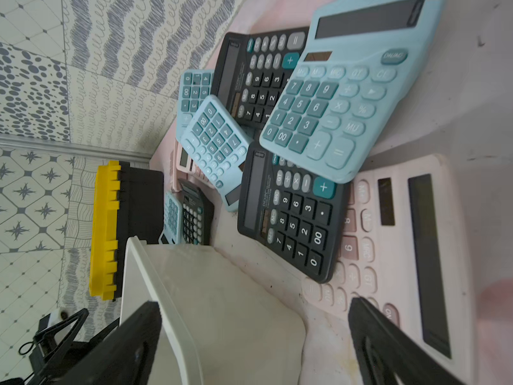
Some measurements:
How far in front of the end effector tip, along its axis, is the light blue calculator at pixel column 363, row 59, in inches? 5.8 in
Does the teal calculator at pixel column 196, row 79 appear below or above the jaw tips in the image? above
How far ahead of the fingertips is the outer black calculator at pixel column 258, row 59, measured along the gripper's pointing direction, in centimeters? 27.8 cm
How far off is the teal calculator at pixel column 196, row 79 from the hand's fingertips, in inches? 14.4 in
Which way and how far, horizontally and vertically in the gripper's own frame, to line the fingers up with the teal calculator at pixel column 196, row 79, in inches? 3.9 in left; 3.1 in up
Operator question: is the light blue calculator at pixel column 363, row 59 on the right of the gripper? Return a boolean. true
